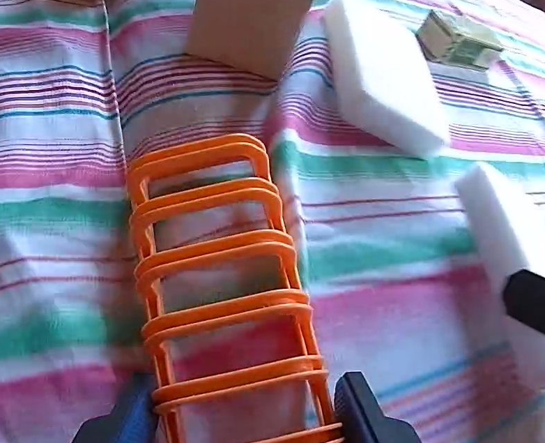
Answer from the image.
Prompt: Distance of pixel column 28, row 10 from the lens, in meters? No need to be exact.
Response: Looks like 0.19 m.

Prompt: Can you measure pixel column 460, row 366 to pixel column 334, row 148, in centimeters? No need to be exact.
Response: It comes to 11 cm.

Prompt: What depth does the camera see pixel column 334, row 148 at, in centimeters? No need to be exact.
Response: Estimated at 19 cm.

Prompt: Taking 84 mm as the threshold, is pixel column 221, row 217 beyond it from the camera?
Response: yes

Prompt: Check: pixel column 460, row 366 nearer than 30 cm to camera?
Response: yes

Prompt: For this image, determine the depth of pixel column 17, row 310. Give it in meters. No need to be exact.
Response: Depth: 0.11 m.

